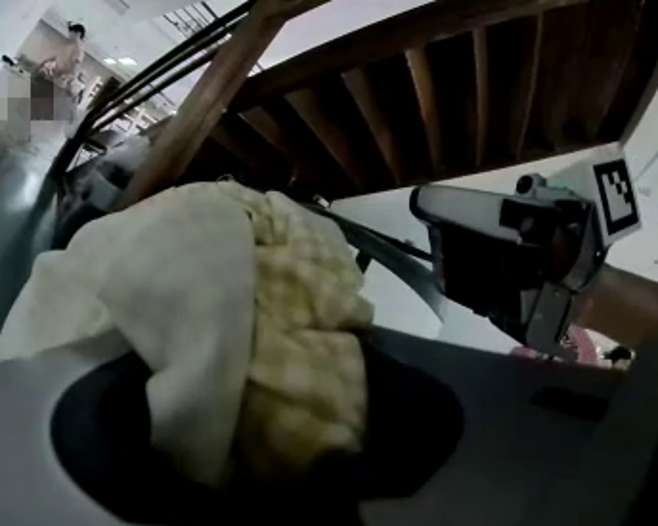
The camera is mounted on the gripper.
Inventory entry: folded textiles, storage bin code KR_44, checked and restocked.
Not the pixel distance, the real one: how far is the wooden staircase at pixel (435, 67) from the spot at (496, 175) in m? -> 1.00
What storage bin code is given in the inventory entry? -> KR_44
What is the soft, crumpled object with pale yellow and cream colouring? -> It is a piece of fabric, possibly a garment.
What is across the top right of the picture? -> A brown wooden structure with slats
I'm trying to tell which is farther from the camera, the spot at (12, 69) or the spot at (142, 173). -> spot at (12, 69)
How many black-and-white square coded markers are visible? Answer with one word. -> One
